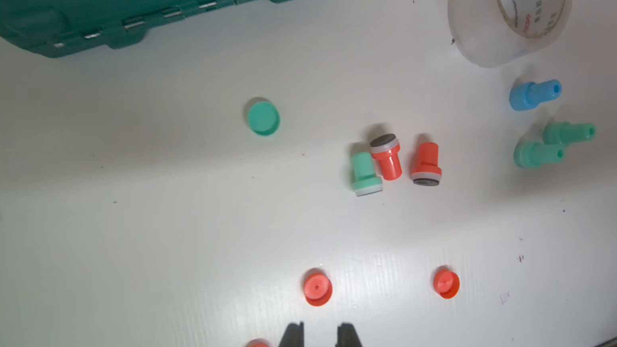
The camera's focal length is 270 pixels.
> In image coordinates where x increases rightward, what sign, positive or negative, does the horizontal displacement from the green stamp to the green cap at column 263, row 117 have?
negative
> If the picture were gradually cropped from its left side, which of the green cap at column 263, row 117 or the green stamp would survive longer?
the green stamp
